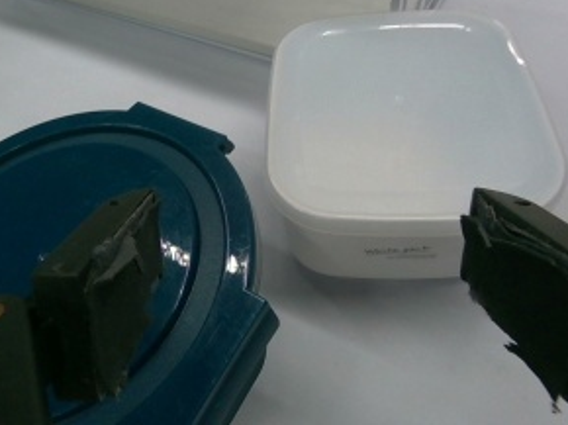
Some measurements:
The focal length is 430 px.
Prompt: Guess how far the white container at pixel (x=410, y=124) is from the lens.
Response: 177 mm

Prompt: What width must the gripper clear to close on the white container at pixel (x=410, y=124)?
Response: 110 mm

